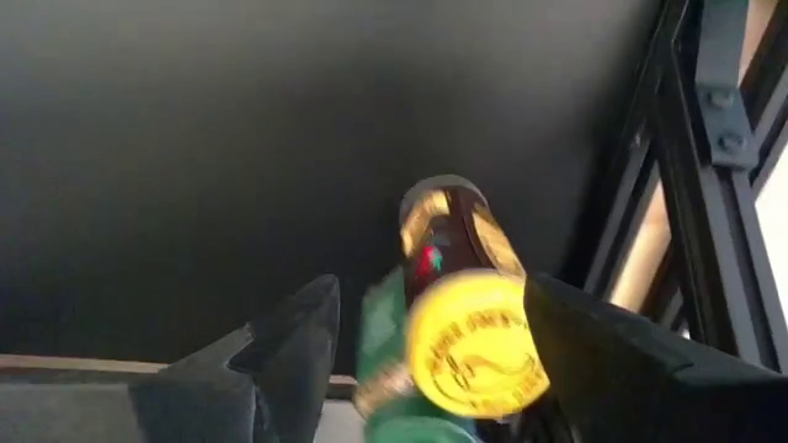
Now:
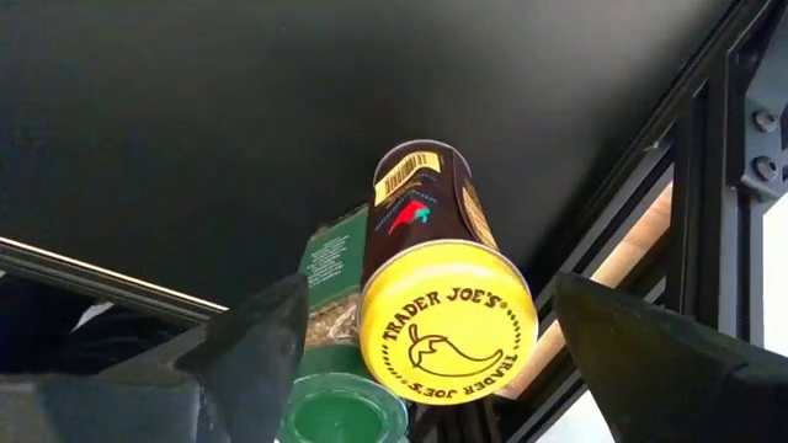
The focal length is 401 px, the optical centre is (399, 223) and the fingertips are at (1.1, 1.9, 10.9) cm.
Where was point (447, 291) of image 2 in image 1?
[467, 323]
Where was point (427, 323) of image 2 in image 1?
[460, 350]
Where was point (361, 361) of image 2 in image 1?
[422, 395]
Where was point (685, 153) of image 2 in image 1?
[662, 143]
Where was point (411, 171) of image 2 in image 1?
[425, 214]
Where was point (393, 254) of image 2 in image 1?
[419, 292]
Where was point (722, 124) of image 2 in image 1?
[683, 110]
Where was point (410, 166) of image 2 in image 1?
[423, 209]
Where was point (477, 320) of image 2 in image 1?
[500, 339]
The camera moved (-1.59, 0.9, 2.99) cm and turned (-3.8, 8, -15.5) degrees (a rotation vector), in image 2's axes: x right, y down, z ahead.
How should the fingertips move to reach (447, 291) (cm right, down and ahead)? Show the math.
In image 1: (467, 323)
Lens distortion: small
With the camera's turn undone = (467, 323) rotated by (3.8, -8, 15.5) degrees = (386, 301)
Disparity in x = 386 − 447 = -61 px
Pixels from centre = 386 − 399 = -13 px
Depth = (focal length × move right − pixels from centre × move ahead) / disparity = (401 × (-1.59) − (-13) × 2.99) / (-61) = (-637.59 − (-38.87)) / (-61) = -598.72 / (-61) = 9.8 cm
Right of the camera = (x − centre x) × depth / focal length = (447 − 399) × 9.8 / 401 = 1.2 cm
Down from the camera = (y − centre y) × depth / focal length = (291 − 223) × 9.8 / 401 = 1.7 cm
Offset = (right, down, depth) − fingertips = (1.2, 1.7, 9.8) − (1.1, 1.9, 10.9) = (0.1, -0.2, -1.1) cm
Between the fingers? yes
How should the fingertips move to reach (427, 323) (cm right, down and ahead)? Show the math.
In image 1: (460, 350)
Lens distortion: small
With the camera's turn undone = (460, 350) rotated by (3.8, -8, 15.5) degrees = (372, 325)
Disparity in x = 372 − 427 = -55 px
Pixels from centre = 372 − 399 = -27 px
Depth = (focal length × move right − pixels from centre × move ahead) / disparity = (401 × (-1.59) − (-27) × 2.99) / (-55) = (-637.59 − (-80.73)) / (-55) = -556.86 / (-55) = 10.1 cm
Right of the camera = (x − centre x) × depth / focal length = (427 − 399) × 10.1 / 401 = 0.7 cm
Down from the camera = (y − centre y) × depth / focal length = (323 − 223) × 10.1 / 401 = 2.5 cm
Offset = (right, down, depth) − fingertips = (0.7, 2.5, 10.1) − (1.1, 1.9, 10.9) = (-0.4, 0.6, -0.8) cm
Between the fingers? yes
